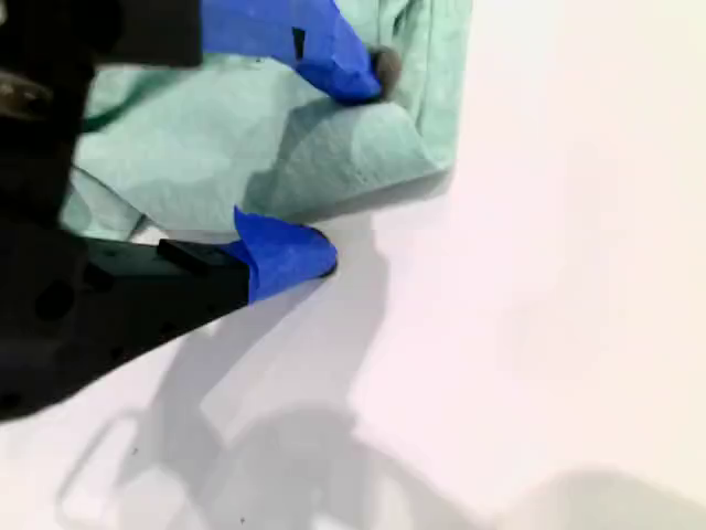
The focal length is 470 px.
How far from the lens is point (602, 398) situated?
0.335ft

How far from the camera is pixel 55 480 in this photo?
16.7 centimetres

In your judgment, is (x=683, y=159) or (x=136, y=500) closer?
(x=683, y=159)

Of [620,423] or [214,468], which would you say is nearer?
[620,423]

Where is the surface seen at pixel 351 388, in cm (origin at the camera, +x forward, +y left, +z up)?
(12.6, 0.7, -3.9)

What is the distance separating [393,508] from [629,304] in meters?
0.076

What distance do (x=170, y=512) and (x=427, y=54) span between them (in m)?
0.165

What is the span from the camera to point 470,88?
0.449 ft

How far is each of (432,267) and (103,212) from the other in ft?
0.403

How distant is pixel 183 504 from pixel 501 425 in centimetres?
9.9

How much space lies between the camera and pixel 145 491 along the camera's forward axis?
0.150 metres

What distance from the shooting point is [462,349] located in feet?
0.387

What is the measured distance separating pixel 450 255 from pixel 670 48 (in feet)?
0.244

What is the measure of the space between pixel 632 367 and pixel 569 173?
0.168ft

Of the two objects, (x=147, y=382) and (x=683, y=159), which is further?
(x=147, y=382)

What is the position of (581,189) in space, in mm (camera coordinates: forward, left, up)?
(116, -49, 18)

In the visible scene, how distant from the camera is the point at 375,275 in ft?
0.441

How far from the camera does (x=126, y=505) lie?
0.498 ft

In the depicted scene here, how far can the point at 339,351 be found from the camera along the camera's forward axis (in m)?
0.133

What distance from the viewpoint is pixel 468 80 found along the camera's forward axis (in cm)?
13.8

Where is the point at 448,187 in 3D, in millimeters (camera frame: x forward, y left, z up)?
(132, -20, 21)
